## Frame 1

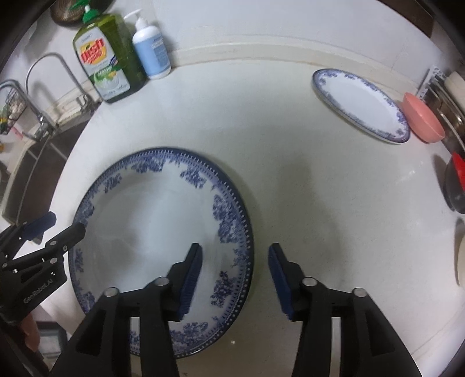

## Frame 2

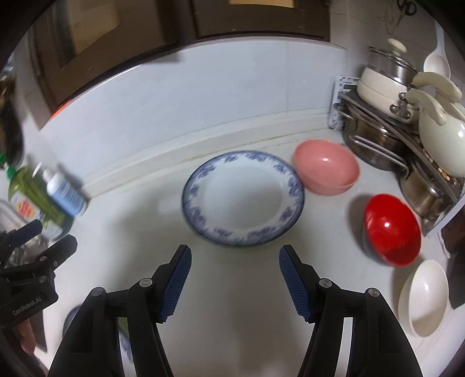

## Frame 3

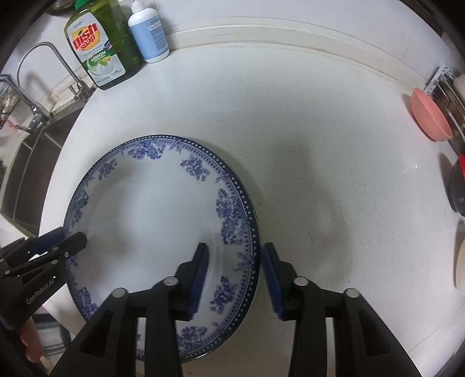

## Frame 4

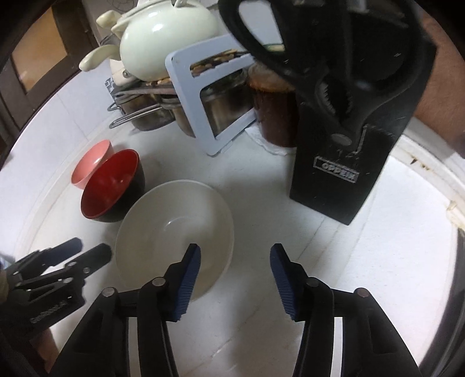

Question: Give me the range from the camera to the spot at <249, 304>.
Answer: 154 mm

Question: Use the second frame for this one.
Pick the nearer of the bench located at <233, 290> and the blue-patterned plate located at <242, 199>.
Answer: the bench

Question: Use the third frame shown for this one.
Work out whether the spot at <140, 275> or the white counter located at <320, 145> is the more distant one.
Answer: the white counter located at <320, 145>

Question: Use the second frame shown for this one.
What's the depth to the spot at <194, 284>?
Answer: 232 mm

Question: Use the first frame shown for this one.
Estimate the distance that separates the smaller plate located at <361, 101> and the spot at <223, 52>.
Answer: 301 mm

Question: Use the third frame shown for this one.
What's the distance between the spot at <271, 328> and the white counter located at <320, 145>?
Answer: 191 mm

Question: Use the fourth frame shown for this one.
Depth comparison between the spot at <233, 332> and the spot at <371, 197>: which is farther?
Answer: the spot at <371, 197>

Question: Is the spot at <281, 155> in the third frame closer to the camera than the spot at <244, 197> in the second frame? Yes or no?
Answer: yes

